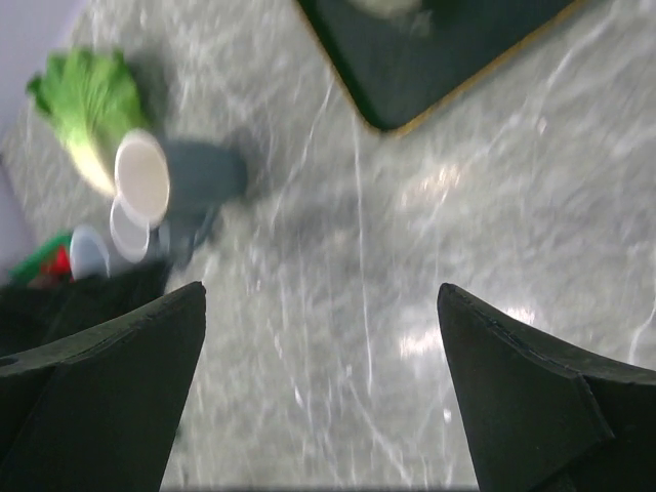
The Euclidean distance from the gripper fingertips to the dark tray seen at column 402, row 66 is 26 cm.
